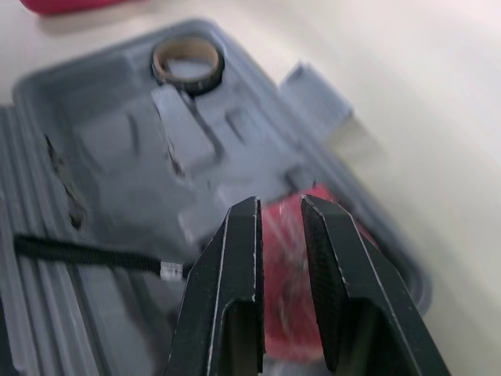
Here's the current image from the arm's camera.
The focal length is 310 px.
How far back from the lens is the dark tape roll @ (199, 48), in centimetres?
~18.4 centimetres
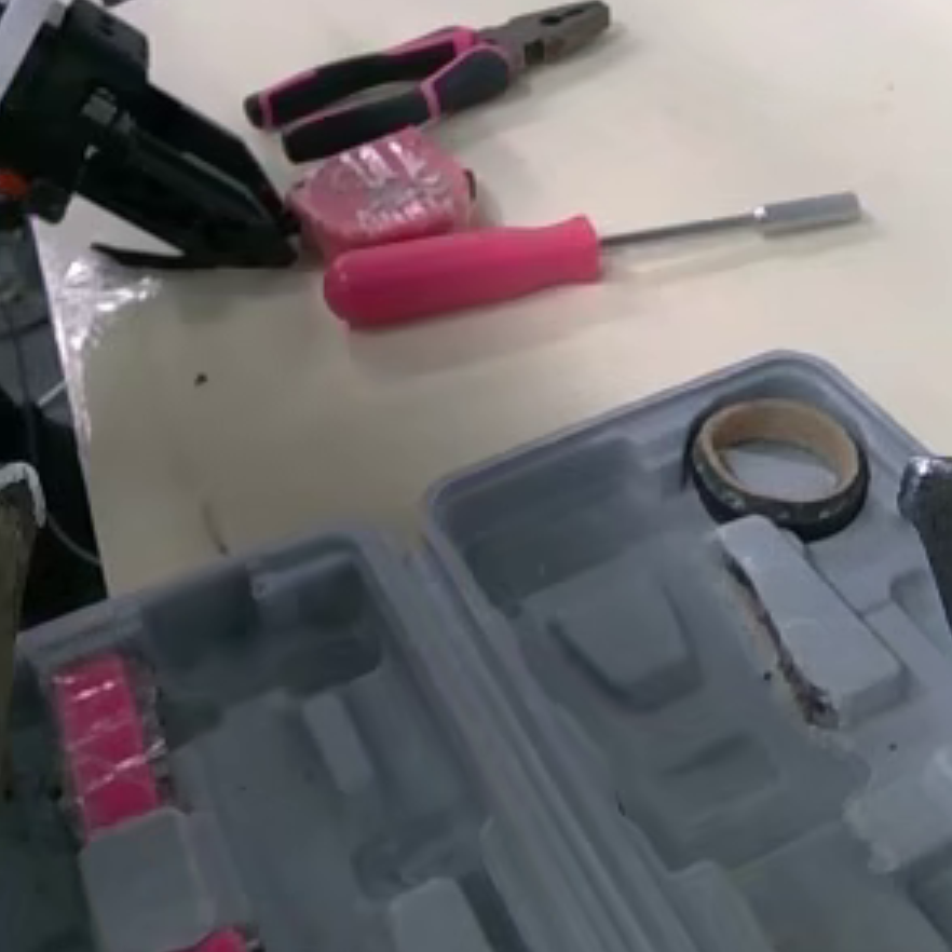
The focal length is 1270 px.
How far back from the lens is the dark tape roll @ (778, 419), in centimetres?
~32.5 centimetres
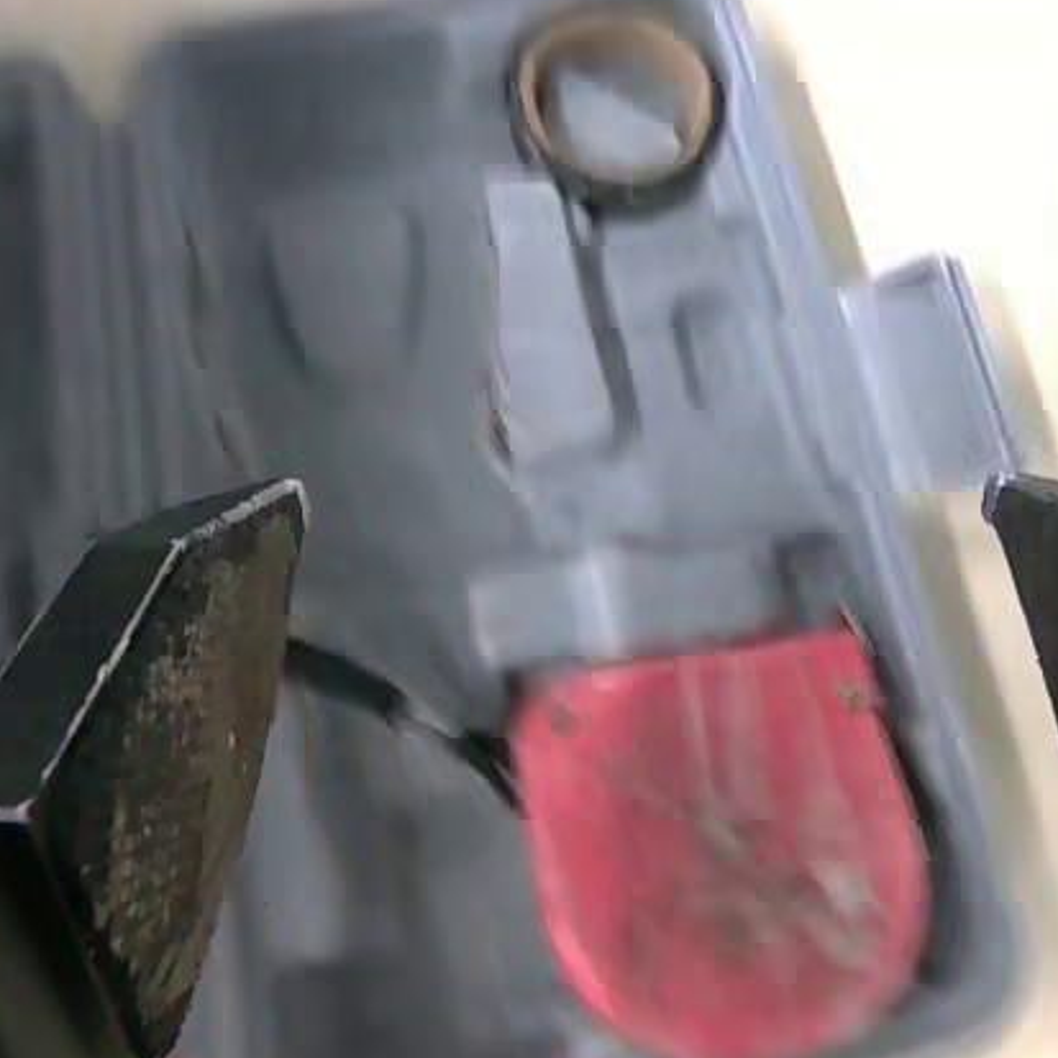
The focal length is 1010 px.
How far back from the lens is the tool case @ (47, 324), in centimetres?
~17.9 centimetres
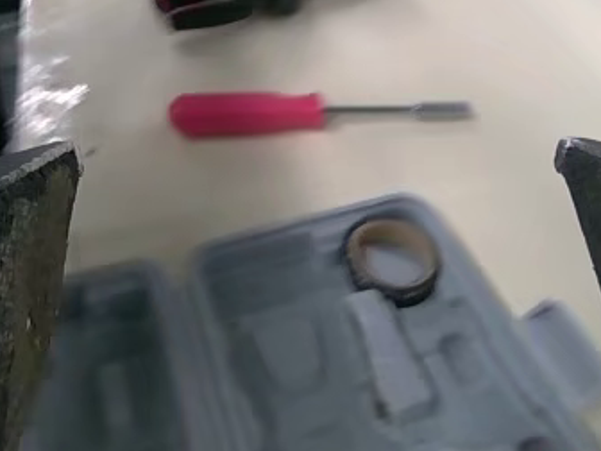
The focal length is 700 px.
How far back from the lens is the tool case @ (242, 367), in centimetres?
~27.1 centimetres
